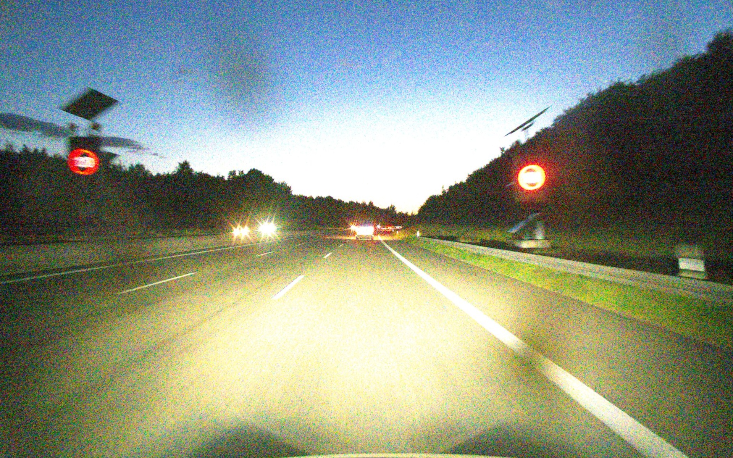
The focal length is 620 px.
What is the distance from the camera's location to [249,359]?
7120mm

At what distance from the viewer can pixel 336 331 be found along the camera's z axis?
9.12 m

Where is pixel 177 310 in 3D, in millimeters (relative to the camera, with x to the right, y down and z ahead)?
(-3497, 1462, 11072)

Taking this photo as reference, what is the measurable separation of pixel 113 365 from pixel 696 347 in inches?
286

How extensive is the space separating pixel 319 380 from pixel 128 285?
10.8 meters

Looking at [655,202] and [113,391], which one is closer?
[113,391]

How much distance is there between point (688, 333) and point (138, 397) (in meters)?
7.95

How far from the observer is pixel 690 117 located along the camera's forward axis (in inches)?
1330

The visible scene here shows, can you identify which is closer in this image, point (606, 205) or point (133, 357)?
point (133, 357)

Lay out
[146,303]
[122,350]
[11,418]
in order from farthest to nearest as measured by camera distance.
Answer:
[146,303] > [122,350] > [11,418]

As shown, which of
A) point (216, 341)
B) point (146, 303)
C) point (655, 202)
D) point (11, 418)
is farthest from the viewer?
point (655, 202)

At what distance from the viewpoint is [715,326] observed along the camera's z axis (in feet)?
29.4

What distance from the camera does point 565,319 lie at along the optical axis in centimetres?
1065

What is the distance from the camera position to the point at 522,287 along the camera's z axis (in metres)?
16.4

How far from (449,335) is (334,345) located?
1.85 metres

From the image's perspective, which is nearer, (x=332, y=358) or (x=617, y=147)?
(x=332, y=358)

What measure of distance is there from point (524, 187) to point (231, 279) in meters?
14.0

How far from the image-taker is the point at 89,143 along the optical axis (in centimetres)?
2540

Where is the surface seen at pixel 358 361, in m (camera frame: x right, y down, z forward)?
(-0.16, 1.49, 7.08)

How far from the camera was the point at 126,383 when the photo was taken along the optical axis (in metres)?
5.95

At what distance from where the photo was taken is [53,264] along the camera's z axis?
805 inches

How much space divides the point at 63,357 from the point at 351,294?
788 centimetres

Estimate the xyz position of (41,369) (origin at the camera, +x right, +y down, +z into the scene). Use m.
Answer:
(-3.47, 1.44, 6.48)
